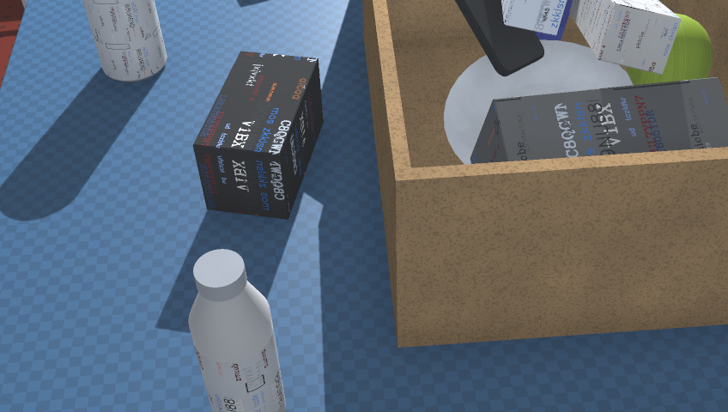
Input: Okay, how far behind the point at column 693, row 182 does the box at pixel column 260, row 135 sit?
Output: 16.5 centimetres.
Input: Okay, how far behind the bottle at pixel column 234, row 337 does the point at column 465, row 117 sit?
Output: 22.3 centimetres.
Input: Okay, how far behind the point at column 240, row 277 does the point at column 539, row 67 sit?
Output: 26.0 centimetres.
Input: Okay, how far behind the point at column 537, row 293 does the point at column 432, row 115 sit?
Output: 22.0 centimetres.
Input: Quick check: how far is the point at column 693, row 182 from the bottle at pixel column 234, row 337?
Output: 30.0 centimetres.
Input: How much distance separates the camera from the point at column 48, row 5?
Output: 102.0 centimetres.
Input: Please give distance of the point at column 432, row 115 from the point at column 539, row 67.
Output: 11.6 centimetres.
